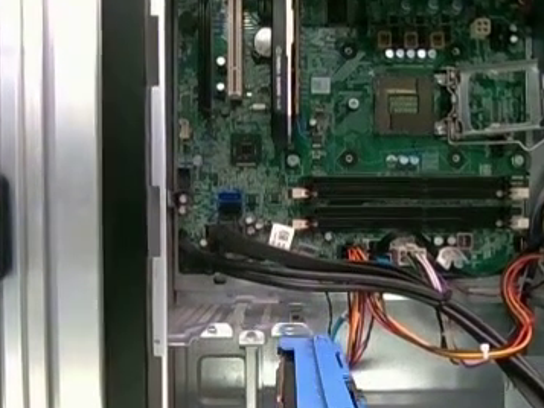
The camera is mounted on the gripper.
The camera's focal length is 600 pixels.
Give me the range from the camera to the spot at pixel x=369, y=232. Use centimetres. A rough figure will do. About 41cm.
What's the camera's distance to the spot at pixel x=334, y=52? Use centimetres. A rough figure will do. About 42cm.
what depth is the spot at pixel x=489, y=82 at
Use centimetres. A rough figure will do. About 42cm.
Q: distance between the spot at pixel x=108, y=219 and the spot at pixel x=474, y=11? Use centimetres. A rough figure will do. About 30cm.
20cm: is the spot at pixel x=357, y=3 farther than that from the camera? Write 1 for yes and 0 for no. 1
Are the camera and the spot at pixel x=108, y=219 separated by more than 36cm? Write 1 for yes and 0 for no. 0
